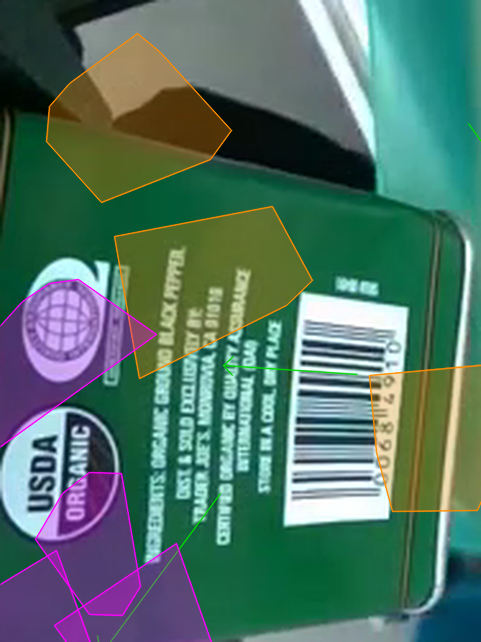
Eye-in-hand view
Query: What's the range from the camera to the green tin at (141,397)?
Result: 9 centimetres
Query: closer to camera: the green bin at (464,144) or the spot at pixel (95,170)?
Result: the spot at pixel (95,170)
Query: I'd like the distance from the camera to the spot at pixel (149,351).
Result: 9 centimetres
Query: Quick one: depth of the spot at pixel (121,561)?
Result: 9 centimetres
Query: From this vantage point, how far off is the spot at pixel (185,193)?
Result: 9 centimetres
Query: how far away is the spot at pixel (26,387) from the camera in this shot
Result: 8 centimetres
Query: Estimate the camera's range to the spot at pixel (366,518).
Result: 11 centimetres
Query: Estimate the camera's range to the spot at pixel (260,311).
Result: 10 centimetres
